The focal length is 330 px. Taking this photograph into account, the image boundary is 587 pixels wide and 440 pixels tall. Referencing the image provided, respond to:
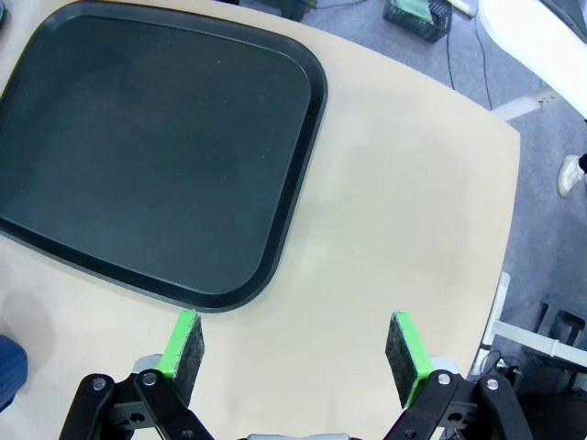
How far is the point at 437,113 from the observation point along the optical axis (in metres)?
0.332

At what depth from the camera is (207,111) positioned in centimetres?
28.7

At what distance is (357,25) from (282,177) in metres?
1.291

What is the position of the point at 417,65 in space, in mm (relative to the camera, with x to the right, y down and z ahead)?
(553, -724, 1295)

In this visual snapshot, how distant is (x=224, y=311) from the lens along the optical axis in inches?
10.89

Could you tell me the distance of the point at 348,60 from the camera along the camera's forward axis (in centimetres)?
31.5

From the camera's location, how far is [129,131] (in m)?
0.275

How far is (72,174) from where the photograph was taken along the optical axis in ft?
0.868

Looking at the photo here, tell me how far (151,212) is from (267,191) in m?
0.106

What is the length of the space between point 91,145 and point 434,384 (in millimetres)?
323

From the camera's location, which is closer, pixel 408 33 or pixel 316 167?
pixel 316 167

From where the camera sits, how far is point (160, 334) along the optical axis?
282 millimetres

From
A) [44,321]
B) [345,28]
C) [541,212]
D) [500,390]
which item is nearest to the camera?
[500,390]

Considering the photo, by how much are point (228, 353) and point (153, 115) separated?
9.23 inches

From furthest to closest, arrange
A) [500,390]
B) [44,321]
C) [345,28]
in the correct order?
1. [345,28]
2. [44,321]
3. [500,390]

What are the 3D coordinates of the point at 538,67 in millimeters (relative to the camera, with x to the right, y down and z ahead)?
(381, -249, 371)

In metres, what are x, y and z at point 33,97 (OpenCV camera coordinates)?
(-0.278, -0.138, 0.254)

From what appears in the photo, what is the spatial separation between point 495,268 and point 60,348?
493 millimetres

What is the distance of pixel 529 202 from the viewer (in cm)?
136.0

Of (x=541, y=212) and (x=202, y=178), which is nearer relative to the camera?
(x=202, y=178)

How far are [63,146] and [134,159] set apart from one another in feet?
0.269

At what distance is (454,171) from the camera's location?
334 millimetres
